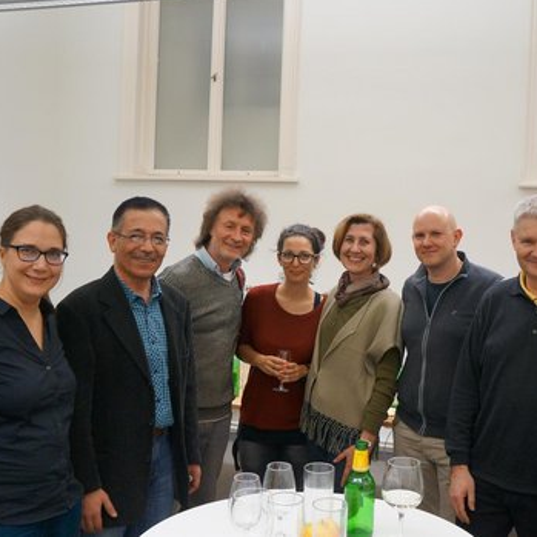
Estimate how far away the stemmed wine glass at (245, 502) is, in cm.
154.9
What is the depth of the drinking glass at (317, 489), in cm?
168.6
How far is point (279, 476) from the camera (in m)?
1.586
